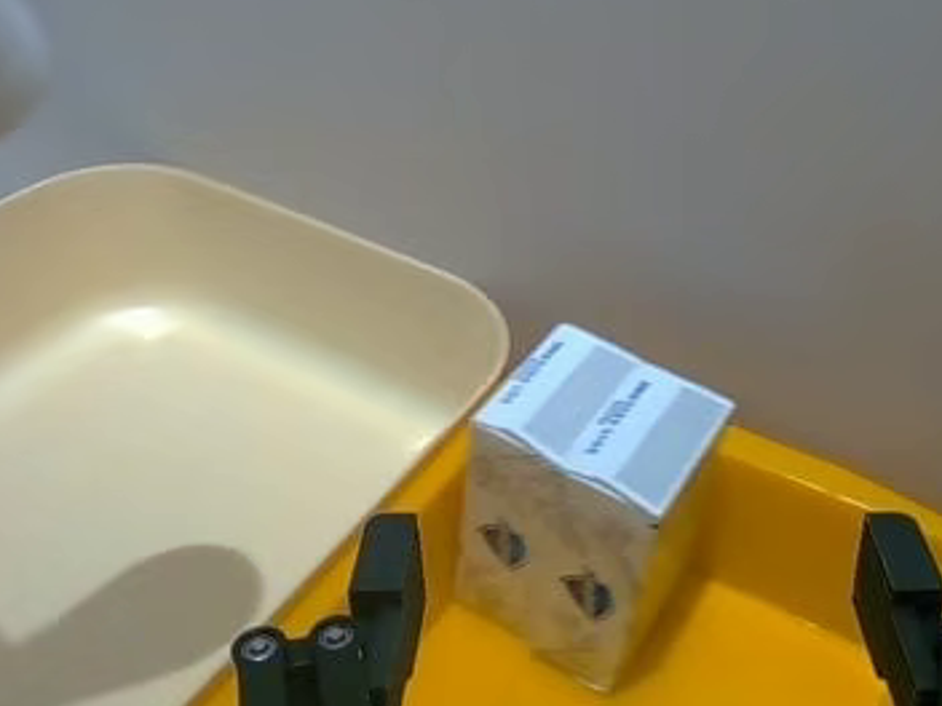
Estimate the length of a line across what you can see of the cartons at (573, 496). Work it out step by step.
Actual size ≈ 11.1 cm
Edge pixels: (511, 628), (639, 359)
Size in pixels = √((639 - 511)² + (628 - 359)²) = 298 px
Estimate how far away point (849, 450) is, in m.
0.38
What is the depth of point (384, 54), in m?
0.40
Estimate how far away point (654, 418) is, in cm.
34.1
